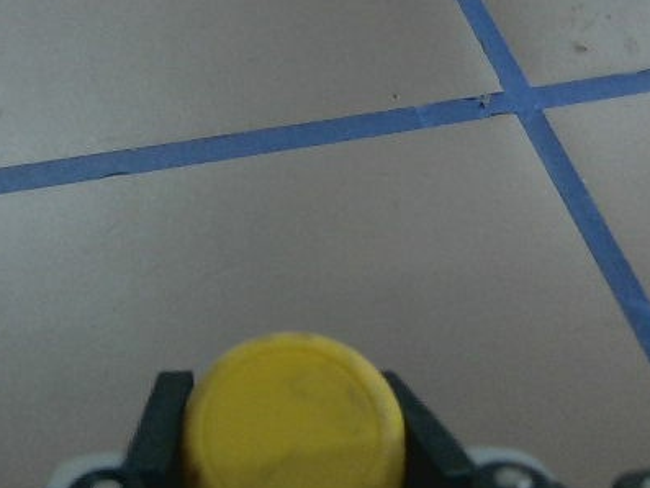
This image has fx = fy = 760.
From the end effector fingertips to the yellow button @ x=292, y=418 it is 3.1 centimeters.
